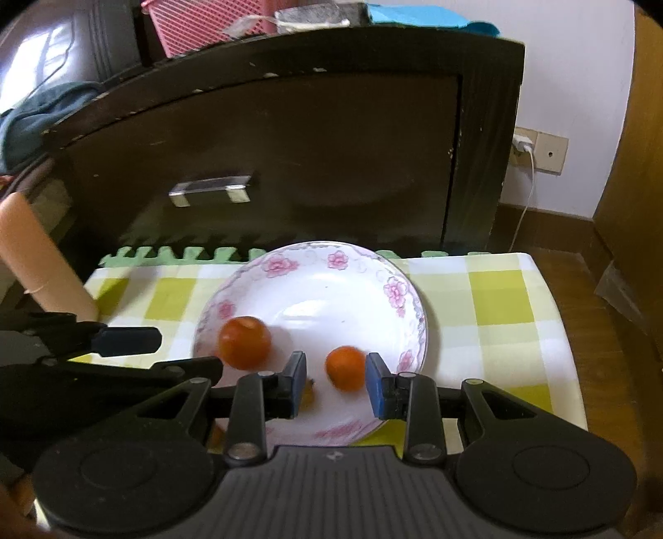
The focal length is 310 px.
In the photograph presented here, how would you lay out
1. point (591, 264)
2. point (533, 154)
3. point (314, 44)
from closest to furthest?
point (314, 44) → point (533, 154) → point (591, 264)

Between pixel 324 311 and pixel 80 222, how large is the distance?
1.404 feet

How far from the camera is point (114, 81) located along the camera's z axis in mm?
364

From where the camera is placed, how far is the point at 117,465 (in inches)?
1.68

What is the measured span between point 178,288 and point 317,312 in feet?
0.560

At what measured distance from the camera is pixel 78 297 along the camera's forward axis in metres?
0.267

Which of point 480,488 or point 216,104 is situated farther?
point 216,104

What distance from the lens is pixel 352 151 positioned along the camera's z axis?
241 mm

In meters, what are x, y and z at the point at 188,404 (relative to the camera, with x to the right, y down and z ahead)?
(-0.039, 0.031, 0.073)

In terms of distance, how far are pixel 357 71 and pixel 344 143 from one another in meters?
0.064

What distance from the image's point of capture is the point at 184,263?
346 mm

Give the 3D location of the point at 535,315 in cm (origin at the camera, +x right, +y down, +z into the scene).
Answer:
(18.2, 2.5, 23.4)

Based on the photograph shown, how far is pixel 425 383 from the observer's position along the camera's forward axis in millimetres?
91

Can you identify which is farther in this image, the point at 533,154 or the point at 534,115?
the point at 533,154

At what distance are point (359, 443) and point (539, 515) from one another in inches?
7.18

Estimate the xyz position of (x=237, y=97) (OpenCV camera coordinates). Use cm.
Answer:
(-8.0, -15.9, 21.5)

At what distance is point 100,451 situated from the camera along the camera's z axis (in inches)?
1.77

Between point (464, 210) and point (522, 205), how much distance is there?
1.718ft

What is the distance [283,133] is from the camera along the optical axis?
0.780 ft

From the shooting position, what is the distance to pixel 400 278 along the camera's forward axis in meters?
0.245

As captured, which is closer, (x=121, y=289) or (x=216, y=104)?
(x=216, y=104)

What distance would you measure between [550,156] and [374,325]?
62.9cm

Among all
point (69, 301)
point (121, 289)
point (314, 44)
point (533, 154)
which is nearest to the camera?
point (314, 44)
